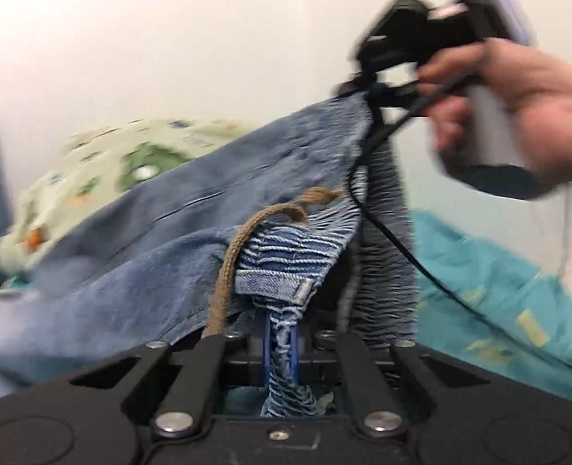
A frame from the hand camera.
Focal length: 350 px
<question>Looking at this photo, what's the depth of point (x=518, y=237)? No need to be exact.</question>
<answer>23 inches</answer>
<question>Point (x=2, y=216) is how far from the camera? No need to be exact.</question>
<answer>36 inches</answer>
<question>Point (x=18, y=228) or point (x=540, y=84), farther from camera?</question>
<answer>point (x=18, y=228)</answer>
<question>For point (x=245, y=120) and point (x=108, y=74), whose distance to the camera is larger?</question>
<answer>point (x=245, y=120)</answer>
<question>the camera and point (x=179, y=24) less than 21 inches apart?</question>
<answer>no</answer>
